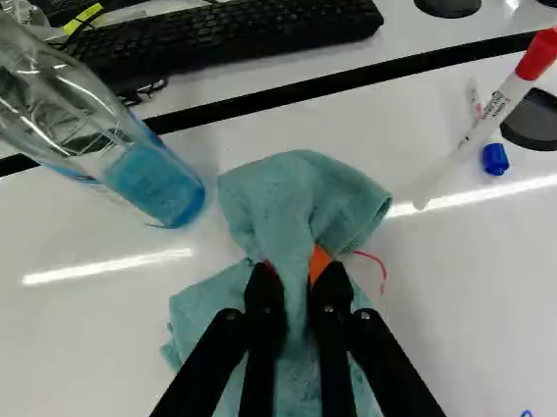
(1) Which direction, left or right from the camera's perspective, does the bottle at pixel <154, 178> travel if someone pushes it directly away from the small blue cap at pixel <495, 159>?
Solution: Left
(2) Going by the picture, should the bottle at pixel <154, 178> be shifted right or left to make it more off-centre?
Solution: Left
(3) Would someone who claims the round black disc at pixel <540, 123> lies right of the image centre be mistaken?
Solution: No
